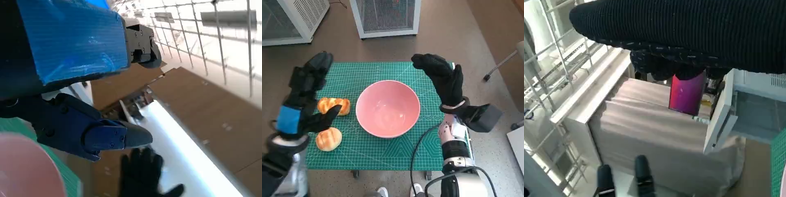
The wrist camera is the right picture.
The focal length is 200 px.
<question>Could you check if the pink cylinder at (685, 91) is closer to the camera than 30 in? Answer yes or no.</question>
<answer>no</answer>
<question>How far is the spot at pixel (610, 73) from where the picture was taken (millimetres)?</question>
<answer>about 4013 mm</answer>
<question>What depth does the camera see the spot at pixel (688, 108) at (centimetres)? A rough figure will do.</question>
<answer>about 218 cm</answer>
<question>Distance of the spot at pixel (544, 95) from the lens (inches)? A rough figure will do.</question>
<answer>about 113 in</answer>
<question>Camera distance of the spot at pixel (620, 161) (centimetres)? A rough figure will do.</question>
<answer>about 388 cm</answer>
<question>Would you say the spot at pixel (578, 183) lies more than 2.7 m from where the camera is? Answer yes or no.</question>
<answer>yes</answer>
